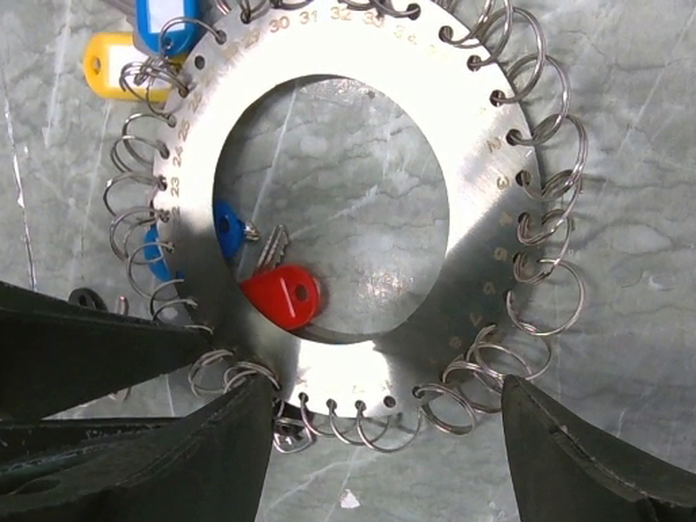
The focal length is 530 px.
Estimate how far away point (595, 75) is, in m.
0.138
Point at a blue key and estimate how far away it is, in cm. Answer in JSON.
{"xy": [152, 21], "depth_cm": 17.3}
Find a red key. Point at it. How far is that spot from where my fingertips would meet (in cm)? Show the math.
Where the fingertips would meet: pixel (385, 389), depth: about 14.9 cm
Red key: pixel (283, 292), depth: about 18.5 cm
Ahead = object depth - fingertip depth = 18.5 - 14.9 = 3.6 cm
Right of the fingertips: about -3.6 cm
Down from the fingertips: about -2.9 cm
Straight-line distance = sqrt(ahead^2 + right^2 + down^2) = sqrt(3.6^2 + (-3.6)^2 + (-2.9)^2) = 5.9 cm
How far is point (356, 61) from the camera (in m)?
0.159
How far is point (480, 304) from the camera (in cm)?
16.5
